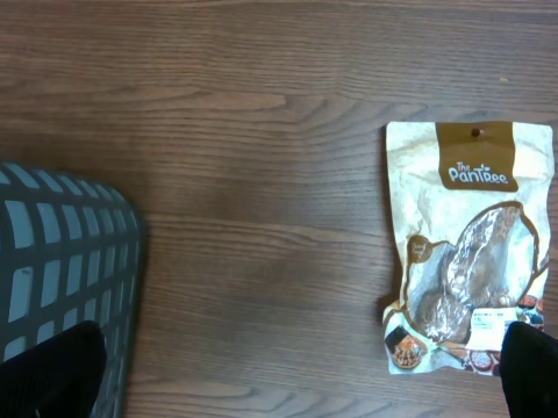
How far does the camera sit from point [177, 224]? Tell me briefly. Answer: Around 37.4cm.
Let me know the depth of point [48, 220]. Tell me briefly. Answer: Somewhere near 21.4cm.
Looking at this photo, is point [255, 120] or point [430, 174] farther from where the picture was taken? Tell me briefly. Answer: Point [255, 120].
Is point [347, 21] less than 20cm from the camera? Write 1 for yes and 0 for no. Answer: 0
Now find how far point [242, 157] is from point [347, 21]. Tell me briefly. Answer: About 16.1cm.
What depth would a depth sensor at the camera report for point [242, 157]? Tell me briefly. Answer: Approximately 36.5cm.
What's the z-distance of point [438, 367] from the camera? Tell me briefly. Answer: 32.7cm, roughly.
